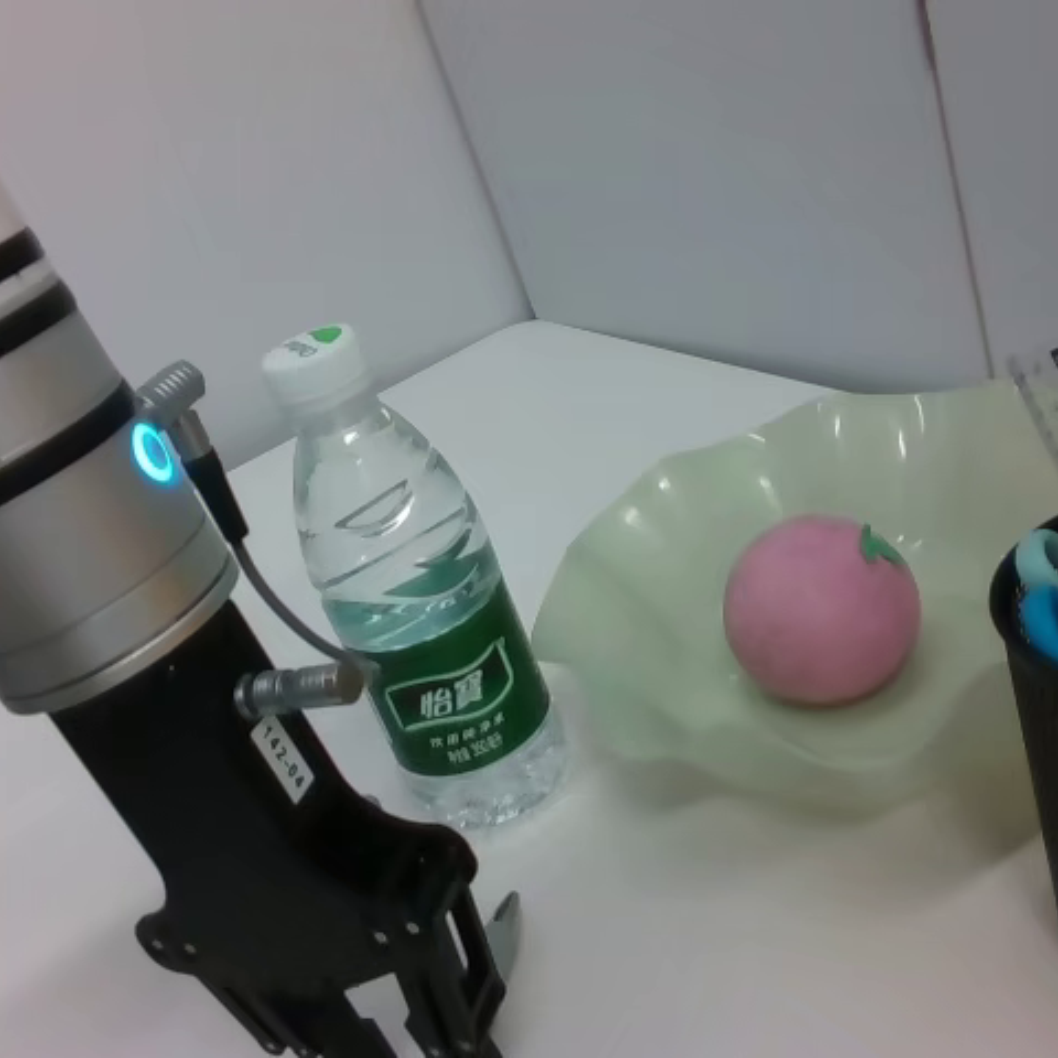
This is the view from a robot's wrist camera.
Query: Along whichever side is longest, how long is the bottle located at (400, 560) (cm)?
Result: 17.7 cm.
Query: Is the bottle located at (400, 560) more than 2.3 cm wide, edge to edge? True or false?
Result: true
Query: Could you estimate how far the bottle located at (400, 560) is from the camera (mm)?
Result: Around 413 mm.
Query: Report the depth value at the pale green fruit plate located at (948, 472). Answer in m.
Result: Roughly 0.505 m from the viewpoint.
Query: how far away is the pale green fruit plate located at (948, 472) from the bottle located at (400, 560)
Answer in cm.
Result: About 22.1 cm apart.
